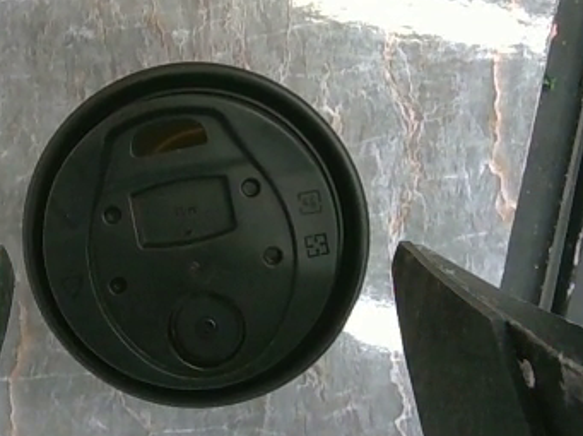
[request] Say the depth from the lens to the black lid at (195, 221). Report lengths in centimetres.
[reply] Around 16 centimeters
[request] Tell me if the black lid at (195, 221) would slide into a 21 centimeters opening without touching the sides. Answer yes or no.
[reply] Yes
